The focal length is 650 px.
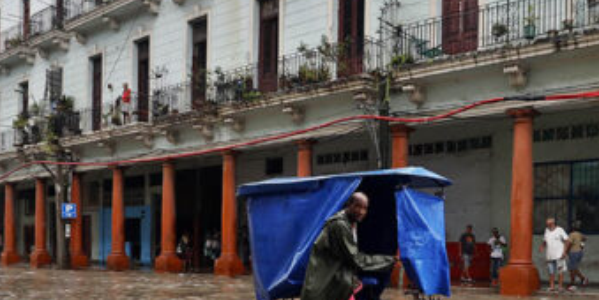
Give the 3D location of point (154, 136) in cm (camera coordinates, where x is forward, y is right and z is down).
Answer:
(2337, -487, -41)

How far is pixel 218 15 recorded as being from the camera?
2176 centimetres

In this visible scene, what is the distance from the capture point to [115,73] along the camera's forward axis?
25.9 meters

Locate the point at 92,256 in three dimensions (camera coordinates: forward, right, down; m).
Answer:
(31.17, -9.33, 4.97)

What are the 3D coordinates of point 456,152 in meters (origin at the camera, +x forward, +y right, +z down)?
(18.10, 4.49, 0.08)

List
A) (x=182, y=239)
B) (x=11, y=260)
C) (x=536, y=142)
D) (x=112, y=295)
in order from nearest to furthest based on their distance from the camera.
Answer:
(x=112, y=295)
(x=536, y=142)
(x=182, y=239)
(x=11, y=260)

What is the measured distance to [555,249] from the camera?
13860mm

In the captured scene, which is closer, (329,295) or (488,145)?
(329,295)

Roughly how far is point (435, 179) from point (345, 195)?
0.91 metres

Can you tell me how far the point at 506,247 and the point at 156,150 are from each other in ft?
41.8

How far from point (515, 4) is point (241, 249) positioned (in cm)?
1273

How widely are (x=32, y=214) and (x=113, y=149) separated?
41.7 feet

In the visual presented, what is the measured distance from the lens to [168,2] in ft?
78.1

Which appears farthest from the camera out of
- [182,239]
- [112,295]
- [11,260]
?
[11,260]

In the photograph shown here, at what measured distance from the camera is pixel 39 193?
28.2 metres

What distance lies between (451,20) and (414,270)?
1088 centimetres

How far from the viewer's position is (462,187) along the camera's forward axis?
17923 millimetres

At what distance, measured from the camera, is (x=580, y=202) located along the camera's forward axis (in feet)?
51.3

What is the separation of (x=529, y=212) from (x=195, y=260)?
1467cm

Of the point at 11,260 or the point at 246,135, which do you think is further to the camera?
the point at 11,260

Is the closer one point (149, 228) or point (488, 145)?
point (488, 145)

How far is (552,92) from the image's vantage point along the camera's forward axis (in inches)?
513

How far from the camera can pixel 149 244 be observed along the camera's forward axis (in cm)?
2810
